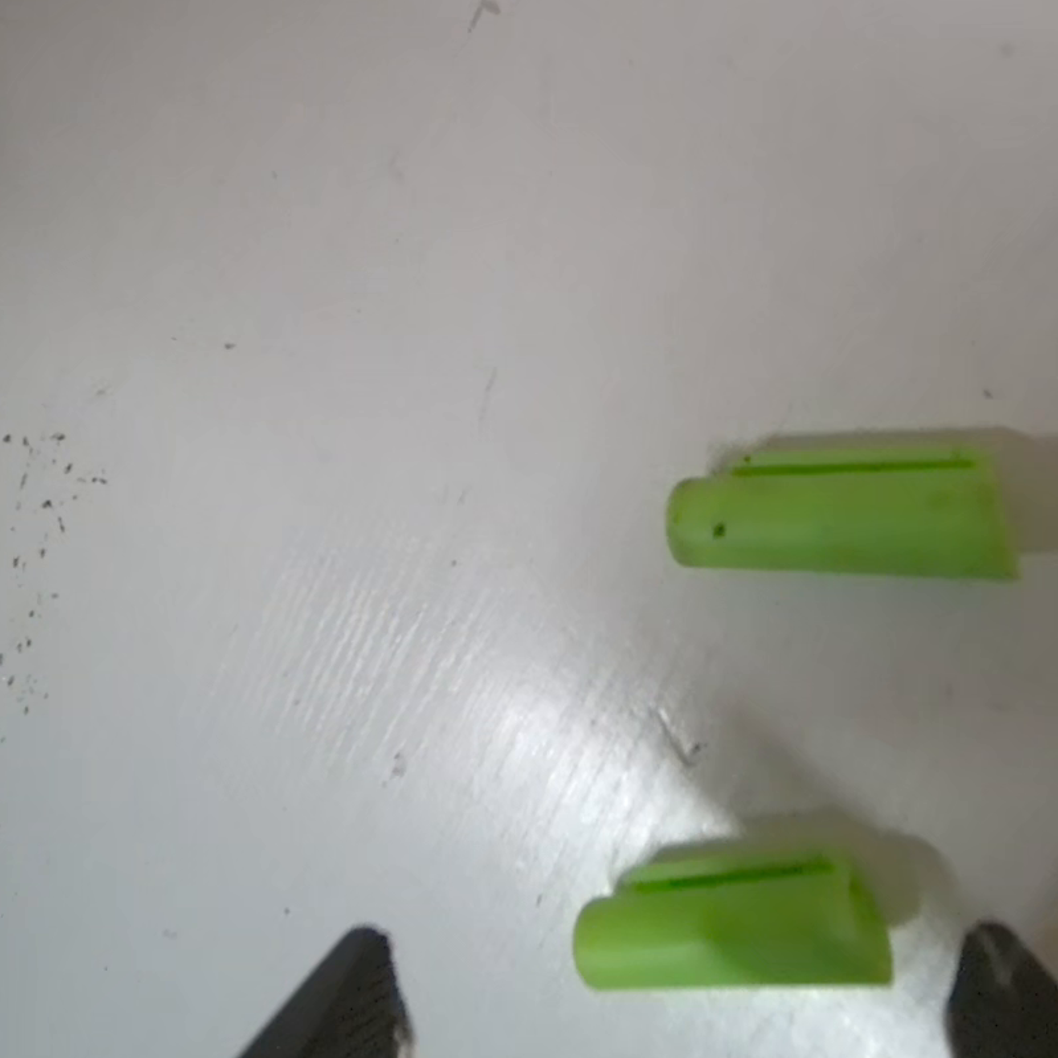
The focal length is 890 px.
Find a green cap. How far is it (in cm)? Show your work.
Pixel: (726, 915)
Endpoints: (576, 920), (881, 914)
Span in the image = sqrt((881 - 576)**2 + (920 - 914)**2) = 305 px
Physical span ~ 3.9 cm
Distance from the camera = focal length * physical span / span in the image = 890 * 3.9 / 305 = 11.4 cm
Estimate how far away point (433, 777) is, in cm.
13.8
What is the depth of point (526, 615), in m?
0.130
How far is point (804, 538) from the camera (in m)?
0.105
